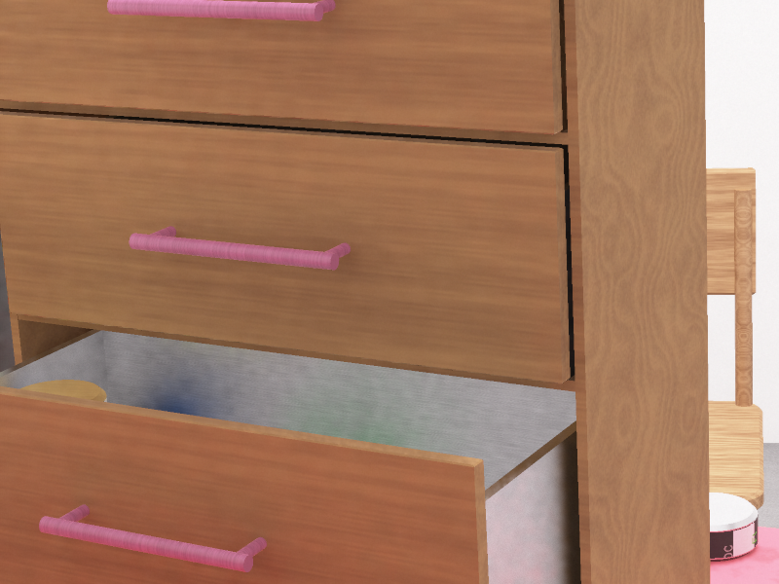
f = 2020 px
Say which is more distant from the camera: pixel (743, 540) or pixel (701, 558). pixel (743, 540)
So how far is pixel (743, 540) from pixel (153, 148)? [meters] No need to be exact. 0.7
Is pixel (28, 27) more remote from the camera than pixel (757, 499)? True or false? False
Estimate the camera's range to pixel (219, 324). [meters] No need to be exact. 1.4
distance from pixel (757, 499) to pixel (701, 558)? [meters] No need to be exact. 1.5
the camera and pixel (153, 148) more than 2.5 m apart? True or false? False
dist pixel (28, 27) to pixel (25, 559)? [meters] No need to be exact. 0.4
